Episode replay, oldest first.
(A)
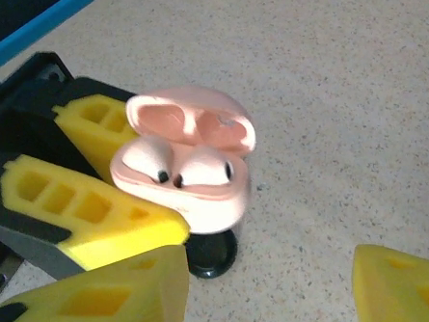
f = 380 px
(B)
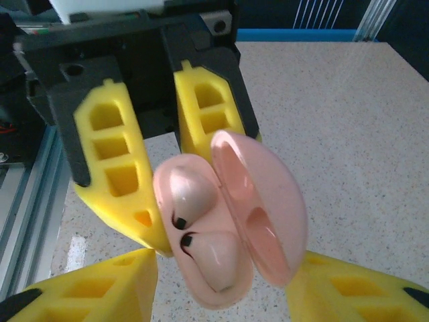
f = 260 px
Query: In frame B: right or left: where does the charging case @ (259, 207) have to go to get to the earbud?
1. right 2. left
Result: 2
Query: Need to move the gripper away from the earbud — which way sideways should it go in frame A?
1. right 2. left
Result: 1
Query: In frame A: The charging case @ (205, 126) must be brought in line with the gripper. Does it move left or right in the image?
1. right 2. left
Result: 1
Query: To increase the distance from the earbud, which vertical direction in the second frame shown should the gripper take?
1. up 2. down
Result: 2
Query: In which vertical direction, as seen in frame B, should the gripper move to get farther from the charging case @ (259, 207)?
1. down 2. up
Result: 1
